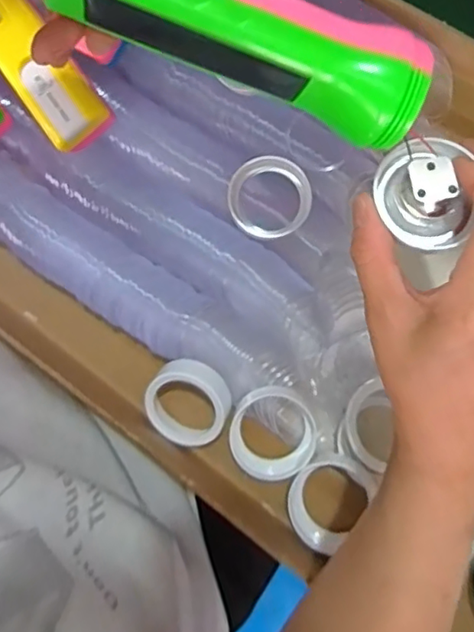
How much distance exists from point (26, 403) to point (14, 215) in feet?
0.405

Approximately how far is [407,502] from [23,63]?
1.106ft

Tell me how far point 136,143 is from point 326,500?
0.269 m

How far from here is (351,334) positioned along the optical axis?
1.272 feet

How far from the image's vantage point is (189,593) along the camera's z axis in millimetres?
447

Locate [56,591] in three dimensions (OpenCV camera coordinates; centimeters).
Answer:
(-7.6, 11.1, 29.3)

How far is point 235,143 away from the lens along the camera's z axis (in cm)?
38.8

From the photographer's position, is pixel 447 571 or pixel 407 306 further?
pixel 447 571

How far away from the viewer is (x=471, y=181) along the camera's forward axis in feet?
0.748

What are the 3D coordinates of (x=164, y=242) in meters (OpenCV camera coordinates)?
(-0.050, -0.056, 0.400)

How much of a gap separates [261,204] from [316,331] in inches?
3.61

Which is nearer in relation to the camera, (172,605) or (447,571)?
(447,571)

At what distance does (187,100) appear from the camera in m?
0.395

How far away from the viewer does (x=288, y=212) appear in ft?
1.232

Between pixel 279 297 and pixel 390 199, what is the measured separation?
138 mm

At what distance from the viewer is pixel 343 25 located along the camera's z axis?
0.681 feet

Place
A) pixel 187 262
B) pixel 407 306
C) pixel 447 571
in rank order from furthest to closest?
pixel 187 262 → pixel 447 571 → pixel 407 306

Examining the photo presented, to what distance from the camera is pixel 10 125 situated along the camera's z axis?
0.394 m

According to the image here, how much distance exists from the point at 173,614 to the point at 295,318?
0.606ft

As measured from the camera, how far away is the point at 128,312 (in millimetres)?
393

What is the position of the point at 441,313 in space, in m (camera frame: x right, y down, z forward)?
(0.083, -0.004, 0.231)

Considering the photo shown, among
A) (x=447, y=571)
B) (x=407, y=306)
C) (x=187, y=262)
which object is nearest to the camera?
(x=407, y=306)
